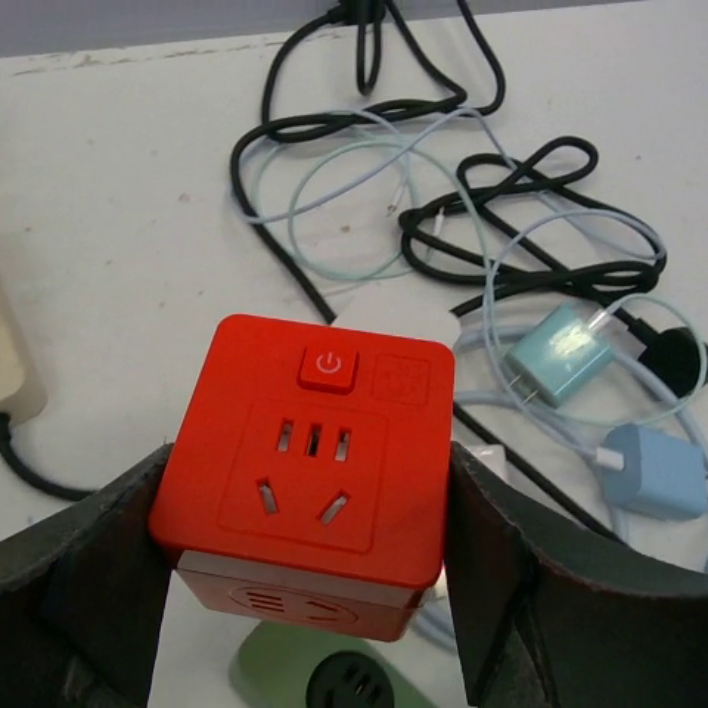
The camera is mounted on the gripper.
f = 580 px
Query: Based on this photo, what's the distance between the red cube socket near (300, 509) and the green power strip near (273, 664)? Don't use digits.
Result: seventeen centimetres
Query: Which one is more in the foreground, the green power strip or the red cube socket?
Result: the red cube socket
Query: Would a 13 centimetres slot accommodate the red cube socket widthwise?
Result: yes
